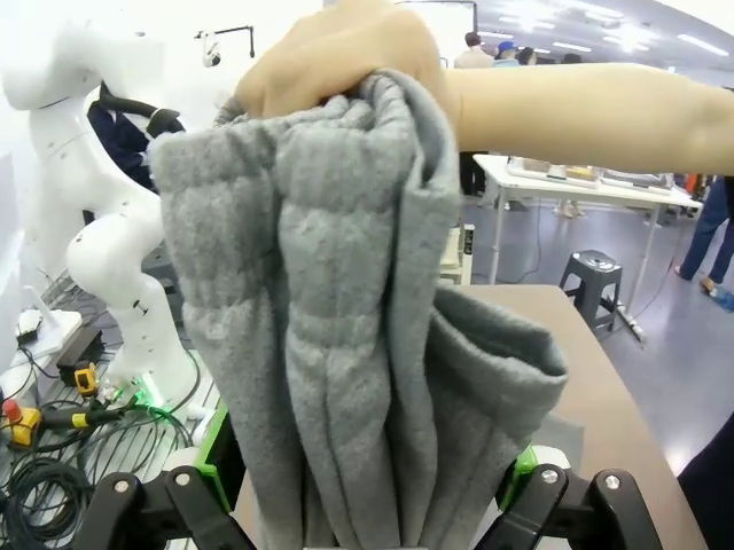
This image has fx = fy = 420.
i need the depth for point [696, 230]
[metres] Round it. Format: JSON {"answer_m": 2.4}
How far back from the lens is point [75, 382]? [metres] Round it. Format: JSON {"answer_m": 0.7}
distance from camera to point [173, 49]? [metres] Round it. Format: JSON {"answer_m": 2.1}
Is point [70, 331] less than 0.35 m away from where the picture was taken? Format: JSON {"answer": false}
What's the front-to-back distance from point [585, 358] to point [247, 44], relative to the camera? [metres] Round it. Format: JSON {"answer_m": 1.5}
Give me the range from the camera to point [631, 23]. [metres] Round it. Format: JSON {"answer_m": 3.9}
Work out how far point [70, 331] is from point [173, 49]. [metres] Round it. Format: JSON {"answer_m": 2.1}
